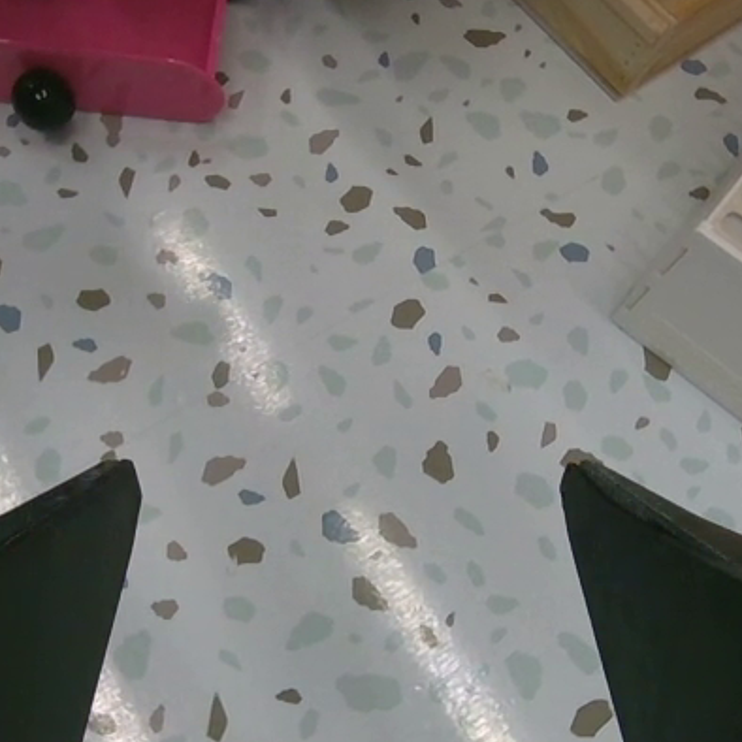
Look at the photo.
(1) The gripper's maximum opening is 1.6 cm. Is the round black knob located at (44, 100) narrow enough to go between the fingers?
A: No B: Yes
Solution: A
(2) To get the round black knob to the horizontal middle of the wrist-camera image, which way does it need to be moved sideways?
A: right B: left
Solution: A
